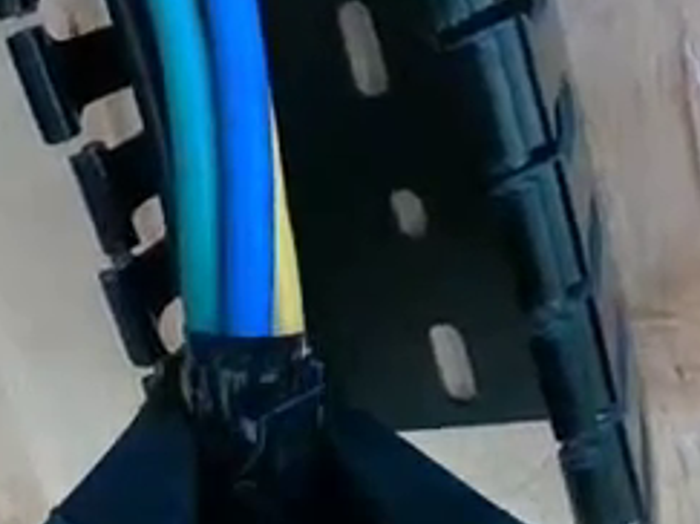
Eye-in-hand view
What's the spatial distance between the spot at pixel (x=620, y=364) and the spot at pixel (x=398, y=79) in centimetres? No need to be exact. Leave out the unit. 5
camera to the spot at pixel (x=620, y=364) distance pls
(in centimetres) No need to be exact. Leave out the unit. 14
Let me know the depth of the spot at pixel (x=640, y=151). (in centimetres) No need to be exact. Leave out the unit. 13
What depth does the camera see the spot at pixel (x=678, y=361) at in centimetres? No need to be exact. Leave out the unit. 14
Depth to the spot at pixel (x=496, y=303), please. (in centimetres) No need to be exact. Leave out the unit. 13
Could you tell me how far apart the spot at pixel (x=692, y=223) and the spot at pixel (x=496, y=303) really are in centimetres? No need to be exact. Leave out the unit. 3
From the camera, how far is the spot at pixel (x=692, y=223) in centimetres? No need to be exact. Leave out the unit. 13
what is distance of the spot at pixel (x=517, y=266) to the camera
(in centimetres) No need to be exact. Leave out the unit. 13
